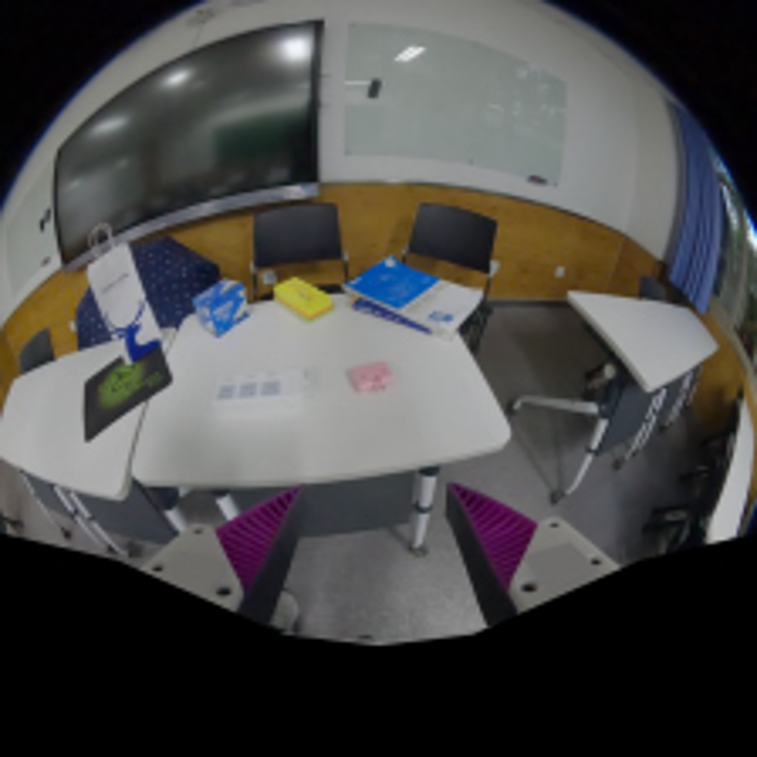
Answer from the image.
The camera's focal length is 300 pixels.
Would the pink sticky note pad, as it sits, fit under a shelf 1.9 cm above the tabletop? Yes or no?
no
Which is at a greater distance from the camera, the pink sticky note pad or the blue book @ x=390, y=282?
the blue book
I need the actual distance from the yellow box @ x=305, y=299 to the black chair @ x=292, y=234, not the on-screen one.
80.4 cm
